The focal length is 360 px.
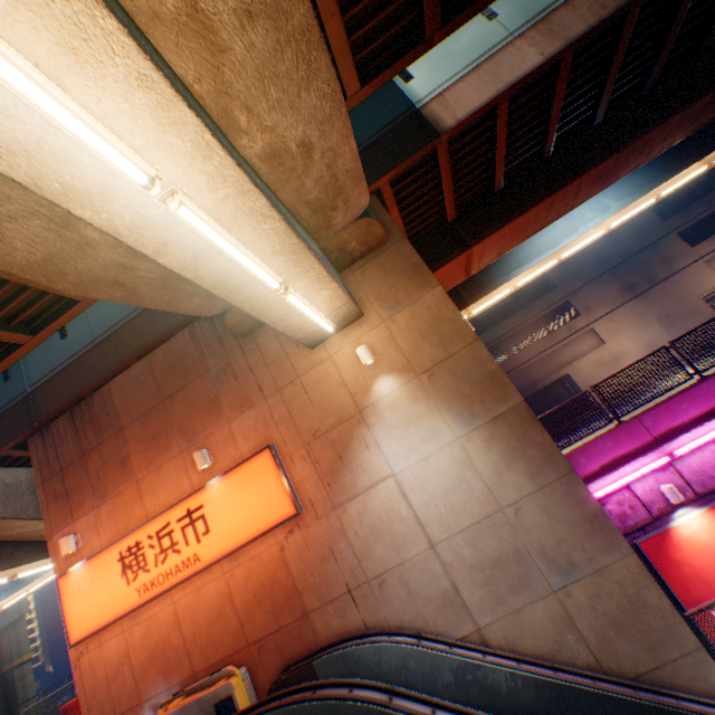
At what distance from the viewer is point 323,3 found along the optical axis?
5.31 meters

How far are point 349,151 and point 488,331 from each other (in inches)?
1139

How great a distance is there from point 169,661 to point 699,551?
42.5 feet

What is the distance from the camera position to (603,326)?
96.2 feet

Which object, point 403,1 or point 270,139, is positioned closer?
point 270,139

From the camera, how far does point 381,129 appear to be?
9.41 m

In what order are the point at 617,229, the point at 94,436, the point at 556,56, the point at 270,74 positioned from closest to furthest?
the point at 270,74
the point at 556,56
the point at 94,436
the point at 617,229

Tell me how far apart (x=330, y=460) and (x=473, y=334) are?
414cm

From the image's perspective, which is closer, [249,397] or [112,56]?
[112,56]

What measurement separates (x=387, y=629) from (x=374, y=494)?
7.86 feet

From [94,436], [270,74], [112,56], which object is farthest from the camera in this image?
[94,436]

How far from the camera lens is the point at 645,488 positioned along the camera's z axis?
31.6 feet

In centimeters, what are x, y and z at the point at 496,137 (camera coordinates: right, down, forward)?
(382, -604, 983)

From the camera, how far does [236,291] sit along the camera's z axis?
5.41 m

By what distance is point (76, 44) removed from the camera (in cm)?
243

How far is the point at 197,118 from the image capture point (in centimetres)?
318

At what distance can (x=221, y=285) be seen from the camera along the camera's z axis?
5.14m

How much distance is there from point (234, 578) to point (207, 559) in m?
0.74

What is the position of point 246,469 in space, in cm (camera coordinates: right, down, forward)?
(-255, 258, 821)

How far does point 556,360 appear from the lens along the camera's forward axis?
30.0m

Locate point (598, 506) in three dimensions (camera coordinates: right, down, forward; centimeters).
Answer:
(428, 265, 635)

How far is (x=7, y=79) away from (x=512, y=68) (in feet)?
33.5
